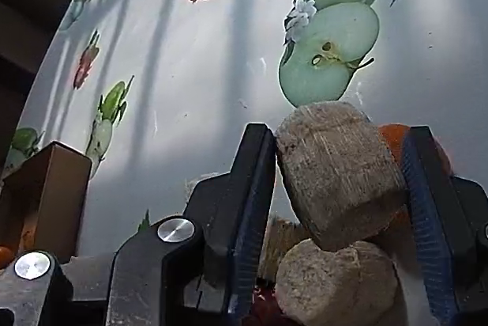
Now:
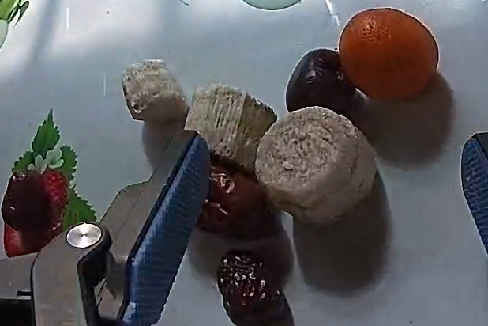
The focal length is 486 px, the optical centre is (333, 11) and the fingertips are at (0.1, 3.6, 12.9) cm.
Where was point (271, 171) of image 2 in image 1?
[285, 297]
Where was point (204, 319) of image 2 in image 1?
out of view
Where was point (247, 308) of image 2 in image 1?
out of view
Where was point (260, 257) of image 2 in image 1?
out of view
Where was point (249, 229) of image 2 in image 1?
out of view
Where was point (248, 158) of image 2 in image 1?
[274, 276]
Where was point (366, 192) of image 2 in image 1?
[384, 307]
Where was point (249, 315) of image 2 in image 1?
out of view
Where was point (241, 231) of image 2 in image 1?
out of view
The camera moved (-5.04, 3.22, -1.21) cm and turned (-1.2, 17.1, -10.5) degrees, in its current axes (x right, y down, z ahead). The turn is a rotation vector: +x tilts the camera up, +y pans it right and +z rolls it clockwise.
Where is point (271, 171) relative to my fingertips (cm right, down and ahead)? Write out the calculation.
In image 1: (285, 297)
Lens distortion: significant, but it mostly cancels in the depth
Corrected for the turn = (285, 297) rotated by (1.2, -17.1, 10.5) degrees = (75, 281)
Parallax in x = 75 - 271 = -196 px
Pixels from centre = 75 - 333 = -258 px
Depth = (focal length * move right - pixels from centre * move ahead) / parallax = (486 * (-5.04) - (-258) * (-1.21)) / (-196) = (-2449.44 - 312.18) / (-196) = -2761.62 / (-196) = 14.1 cm
Right of the camera ≈ -1.9 cm
Down from the camera ≈ 4.9 cm
From the fingertips = (right, down, depth) - fingertips = (-1.9, 4.9, 14.1) - (0.1, 3.6, 12.9) = (-2.0, 1.3, 1.2) cm
Between the fingers? maybe
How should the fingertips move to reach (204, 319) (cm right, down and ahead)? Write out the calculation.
In image 1: out of view, so can't triangulate
Estimated depth ≈ 13.7 cm
Right of the camera ≈ -4.4 cm
Down from the camera ≈ 10.4 cm
From the fingertips = (right, down, depth) - fingertips = (-4.4, 10.4, 13.7) - (0.1, 3.6, 12.9) = (-4.5, 6.8, 0.8) cm
Between the fingers? no
